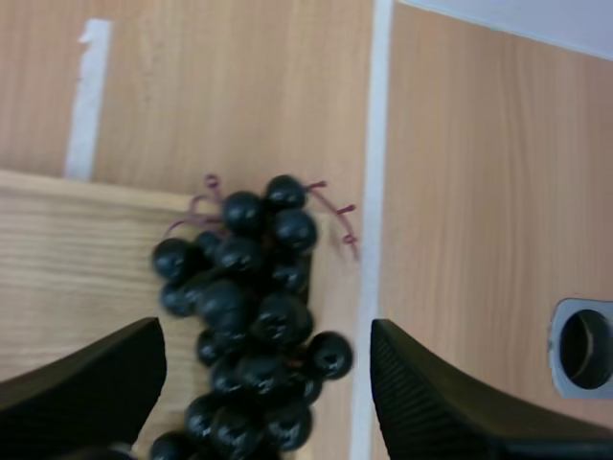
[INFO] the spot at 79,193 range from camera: 0.17 meters
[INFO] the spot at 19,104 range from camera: 0.19 meters
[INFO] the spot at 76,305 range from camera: 0.18 meters
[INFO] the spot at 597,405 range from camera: 0.26 meters
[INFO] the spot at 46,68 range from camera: 0.19 meters
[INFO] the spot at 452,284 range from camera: 0.24 meters
